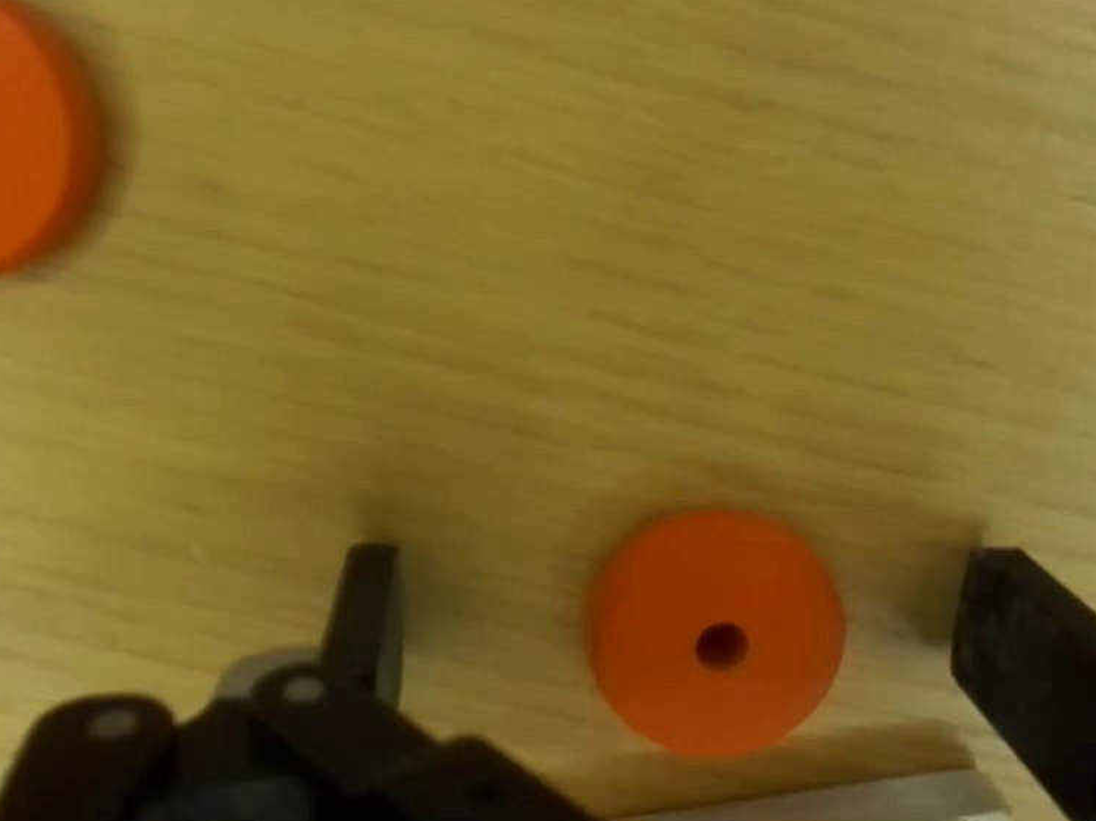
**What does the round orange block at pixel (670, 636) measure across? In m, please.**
0.037 m

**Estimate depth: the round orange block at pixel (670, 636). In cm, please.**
15.4 cm

